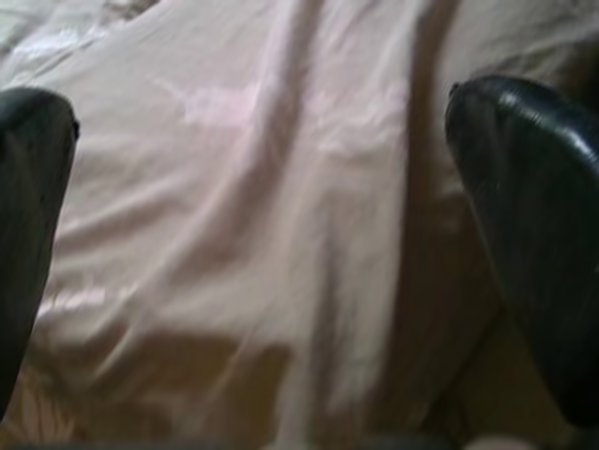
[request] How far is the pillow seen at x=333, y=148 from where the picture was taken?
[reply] about 0.306 metres
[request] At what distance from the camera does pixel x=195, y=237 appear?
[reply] about 0.276 metres
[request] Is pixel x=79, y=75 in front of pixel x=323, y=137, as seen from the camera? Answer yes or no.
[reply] no
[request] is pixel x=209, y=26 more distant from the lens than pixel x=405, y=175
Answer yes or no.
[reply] yes
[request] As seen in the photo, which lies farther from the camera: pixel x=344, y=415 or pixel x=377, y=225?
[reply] pixel x=377, y=225
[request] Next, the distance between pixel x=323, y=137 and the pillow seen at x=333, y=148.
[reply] about 0.013 metres
